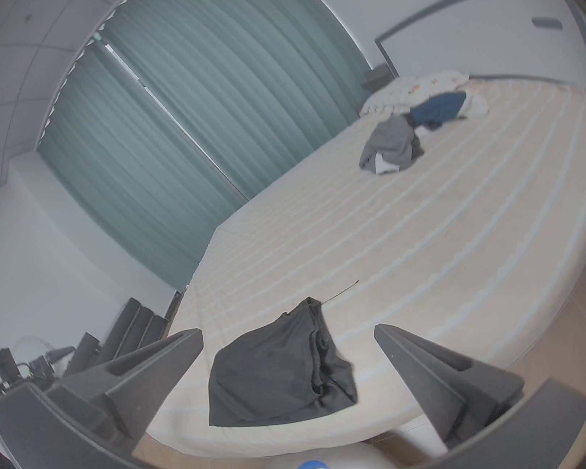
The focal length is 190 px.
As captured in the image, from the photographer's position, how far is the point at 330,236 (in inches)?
20.73

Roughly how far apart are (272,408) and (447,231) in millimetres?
455

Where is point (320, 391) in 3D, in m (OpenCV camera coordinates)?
(0.046, 0.241, 0.236)

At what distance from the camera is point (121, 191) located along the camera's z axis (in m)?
1.541

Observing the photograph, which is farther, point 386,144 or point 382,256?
point 386,144

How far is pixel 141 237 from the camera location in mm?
1833

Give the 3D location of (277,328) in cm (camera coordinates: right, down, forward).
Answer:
(-3.2, 19.7, 36.9)

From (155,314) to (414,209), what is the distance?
2608mm

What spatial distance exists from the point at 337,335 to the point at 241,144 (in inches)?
65.40

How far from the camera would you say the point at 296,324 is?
35.7 cm

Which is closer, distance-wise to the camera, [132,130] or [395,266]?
[395,266]

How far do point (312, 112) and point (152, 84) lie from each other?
1477 millimetres

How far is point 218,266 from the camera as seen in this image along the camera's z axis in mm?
905

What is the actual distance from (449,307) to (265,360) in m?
0.346

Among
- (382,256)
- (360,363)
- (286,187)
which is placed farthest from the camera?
(286,187)

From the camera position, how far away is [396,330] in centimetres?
7.7

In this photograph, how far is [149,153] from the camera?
142.8 cm

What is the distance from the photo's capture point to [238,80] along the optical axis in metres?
1.263

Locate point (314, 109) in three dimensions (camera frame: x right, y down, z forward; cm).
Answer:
(20.0, -109.5, 147.3)

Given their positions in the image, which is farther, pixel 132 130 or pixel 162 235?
pixel 162 235

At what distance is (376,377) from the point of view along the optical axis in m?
0.221

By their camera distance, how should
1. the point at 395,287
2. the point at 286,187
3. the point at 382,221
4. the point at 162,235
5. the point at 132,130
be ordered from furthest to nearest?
the point at 162,235 → the point at 132,130 → the point at 286,187 → the point at 382,221 → the point at 395,287

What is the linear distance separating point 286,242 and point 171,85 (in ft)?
5.717
